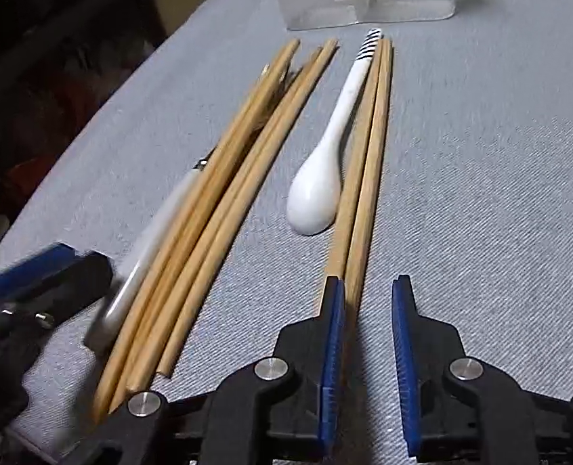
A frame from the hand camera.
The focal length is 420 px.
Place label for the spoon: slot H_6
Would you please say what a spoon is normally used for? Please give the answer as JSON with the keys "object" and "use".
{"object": "spoon", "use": "scooping, stirring or eating food"}
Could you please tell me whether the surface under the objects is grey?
Yes, the surface is grey.
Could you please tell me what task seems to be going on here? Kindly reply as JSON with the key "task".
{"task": "picking up or sorting utensils and sticks with a gripper"}
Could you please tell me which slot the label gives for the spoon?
Slot H_6
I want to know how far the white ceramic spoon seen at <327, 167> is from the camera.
roughly 17.0 centimeters
